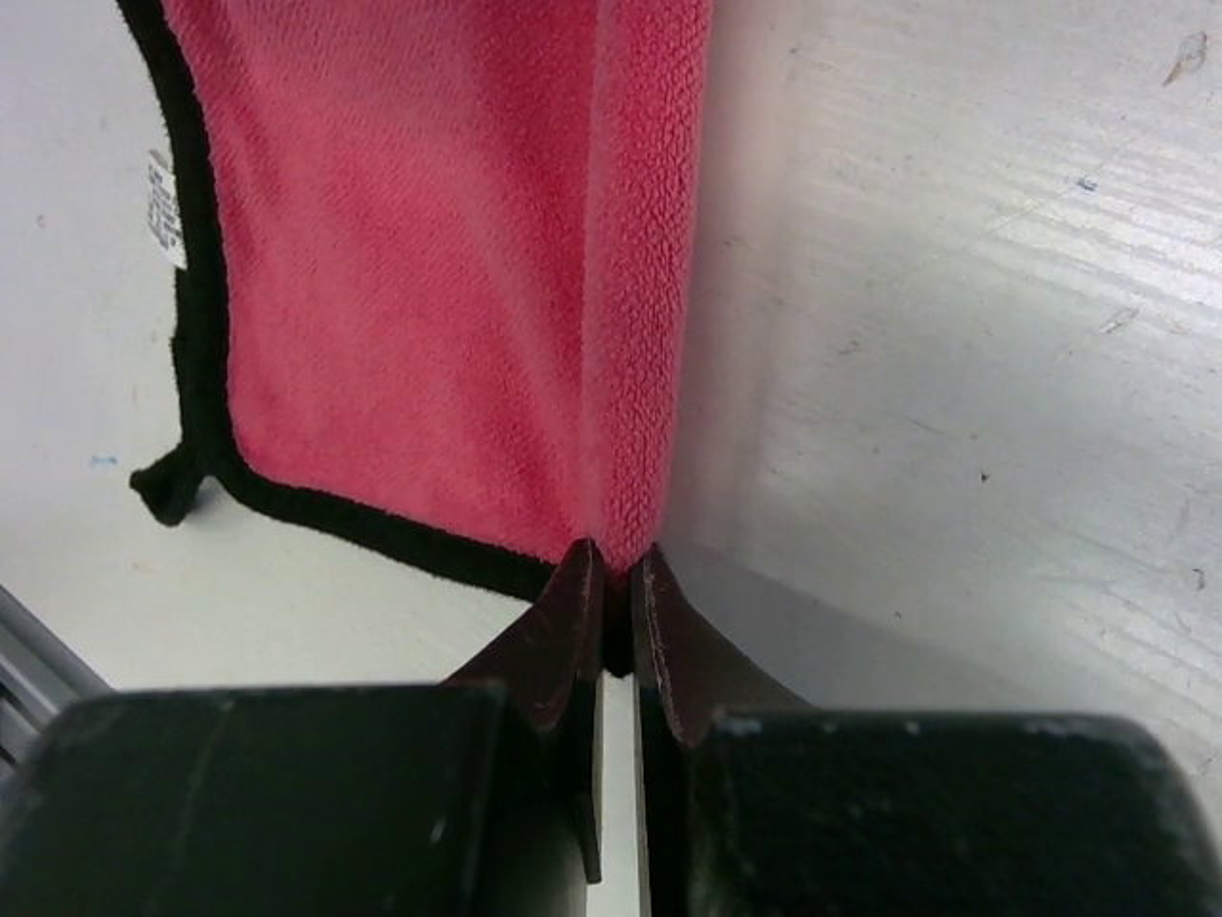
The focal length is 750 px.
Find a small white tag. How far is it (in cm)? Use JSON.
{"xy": [163, 195], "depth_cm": 21.0}
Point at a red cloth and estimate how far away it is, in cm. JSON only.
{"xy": [455, 180], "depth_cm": 15.8}
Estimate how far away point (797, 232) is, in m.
0.135
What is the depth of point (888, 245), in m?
0.128
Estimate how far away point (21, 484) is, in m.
0.271
